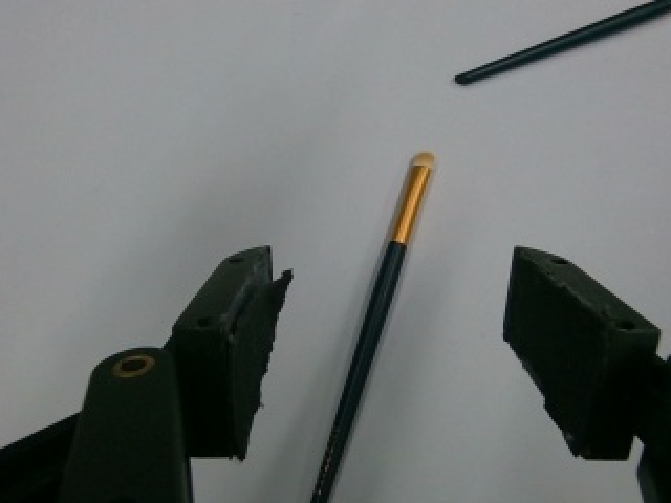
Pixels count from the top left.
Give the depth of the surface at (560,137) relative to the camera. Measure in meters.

0.194

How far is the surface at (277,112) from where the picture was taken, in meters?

0.208

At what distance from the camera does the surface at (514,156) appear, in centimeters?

19.3

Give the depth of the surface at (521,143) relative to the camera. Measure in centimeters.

19.4

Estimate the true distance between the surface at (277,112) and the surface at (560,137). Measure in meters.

0.126

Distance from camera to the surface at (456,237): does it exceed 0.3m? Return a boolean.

false

